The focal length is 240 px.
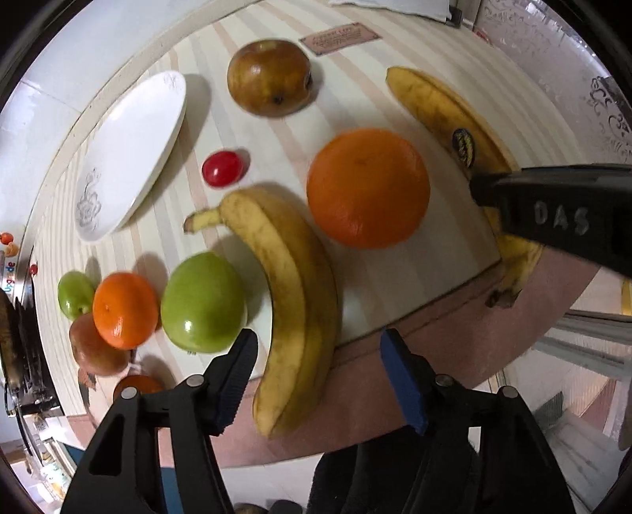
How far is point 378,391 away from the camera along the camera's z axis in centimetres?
13.6

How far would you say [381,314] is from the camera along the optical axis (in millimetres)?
145

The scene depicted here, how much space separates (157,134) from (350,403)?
316mm

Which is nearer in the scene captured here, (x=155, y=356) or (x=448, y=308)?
(x=448, y=308)

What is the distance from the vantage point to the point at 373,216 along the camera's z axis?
12.4 cm

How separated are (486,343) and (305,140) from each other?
0.632 feet

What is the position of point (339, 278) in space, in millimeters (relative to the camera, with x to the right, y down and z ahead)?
(14, 6, 153)

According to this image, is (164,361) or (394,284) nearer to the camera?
(394,284)

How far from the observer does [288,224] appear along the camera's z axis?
13.4cm

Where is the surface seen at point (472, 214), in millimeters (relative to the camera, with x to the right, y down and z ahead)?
(107, -37, 138)

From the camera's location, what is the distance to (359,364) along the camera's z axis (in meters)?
0.140

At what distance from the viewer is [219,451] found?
152mm

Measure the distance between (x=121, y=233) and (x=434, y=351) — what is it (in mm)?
306

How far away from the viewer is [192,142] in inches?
7.23

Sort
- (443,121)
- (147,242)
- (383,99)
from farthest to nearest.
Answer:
(147,242), (383,99), (443,121)

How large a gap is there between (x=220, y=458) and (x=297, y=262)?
7.49 inches

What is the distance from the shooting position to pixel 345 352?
0.467ft

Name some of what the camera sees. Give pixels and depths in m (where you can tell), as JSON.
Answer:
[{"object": "brown apple", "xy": [269, 83]}, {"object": "white oval plate", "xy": [134, 146], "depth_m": 0.203}, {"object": "green apple", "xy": [202, 302]}, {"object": "small green fruit", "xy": [72, 294]}, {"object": "red cherry tomato", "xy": [222, 168], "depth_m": 0.158}, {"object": "big orange", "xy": [367, 187], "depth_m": 0.120}]
